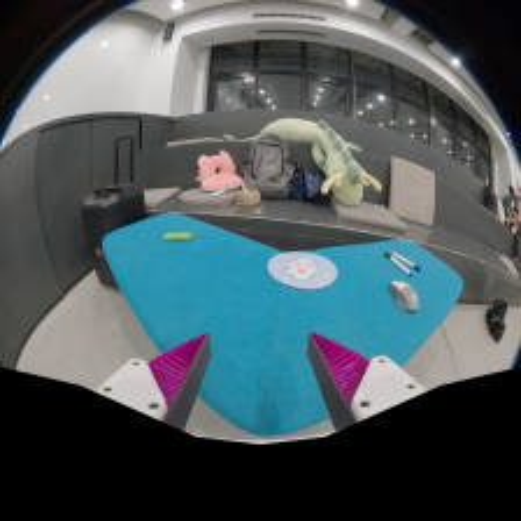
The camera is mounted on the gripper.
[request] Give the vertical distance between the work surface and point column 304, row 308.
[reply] Approx. 0.0 cm.
